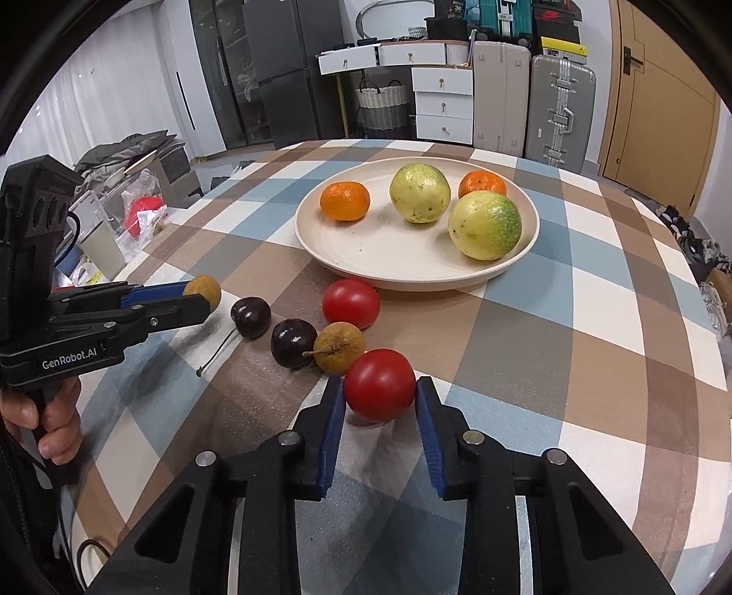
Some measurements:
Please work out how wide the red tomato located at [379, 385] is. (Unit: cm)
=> About 3.2 cm.
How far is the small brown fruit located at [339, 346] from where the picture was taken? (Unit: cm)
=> About 14.8 cm.
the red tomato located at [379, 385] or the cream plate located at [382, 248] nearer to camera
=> The red tomato.
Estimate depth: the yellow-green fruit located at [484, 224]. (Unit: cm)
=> About 17.6 cm.
